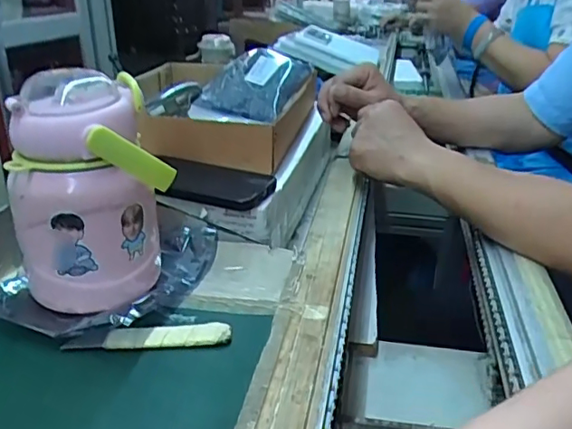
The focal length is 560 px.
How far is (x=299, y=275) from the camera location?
18.88 inches

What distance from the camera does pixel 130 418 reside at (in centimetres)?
33.1

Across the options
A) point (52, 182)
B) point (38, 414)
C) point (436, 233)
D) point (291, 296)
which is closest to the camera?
point (38, 414)

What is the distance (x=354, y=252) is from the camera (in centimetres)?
54.4

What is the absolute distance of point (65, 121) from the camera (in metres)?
0.373

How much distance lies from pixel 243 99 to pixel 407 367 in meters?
0.463

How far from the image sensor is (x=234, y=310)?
1.425 feet

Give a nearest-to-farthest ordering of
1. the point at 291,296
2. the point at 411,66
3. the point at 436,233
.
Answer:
the point at 291,296 → the point at 436,233 → the point at 411,66

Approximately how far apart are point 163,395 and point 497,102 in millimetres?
643

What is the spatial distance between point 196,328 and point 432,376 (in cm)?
25.5

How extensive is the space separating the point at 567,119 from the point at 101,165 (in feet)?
2.072

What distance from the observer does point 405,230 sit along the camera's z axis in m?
1.004

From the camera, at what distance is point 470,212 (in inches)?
21.28

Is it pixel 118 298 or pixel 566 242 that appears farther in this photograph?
pixel 566 242

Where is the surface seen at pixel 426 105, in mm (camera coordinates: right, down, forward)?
(192, -149, 756)

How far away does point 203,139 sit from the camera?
58.7cm

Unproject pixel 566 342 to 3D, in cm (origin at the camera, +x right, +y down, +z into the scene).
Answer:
(20.1, 9.2, 39.5)

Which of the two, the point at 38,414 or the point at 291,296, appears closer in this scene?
the point at 38,414

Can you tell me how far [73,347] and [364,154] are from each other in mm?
377

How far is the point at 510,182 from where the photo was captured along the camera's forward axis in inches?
21.08

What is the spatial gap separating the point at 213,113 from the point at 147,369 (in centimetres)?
52.3

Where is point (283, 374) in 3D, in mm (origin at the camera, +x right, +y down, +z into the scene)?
(-1, 105, 367)

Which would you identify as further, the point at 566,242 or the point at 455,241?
the point at 455,241
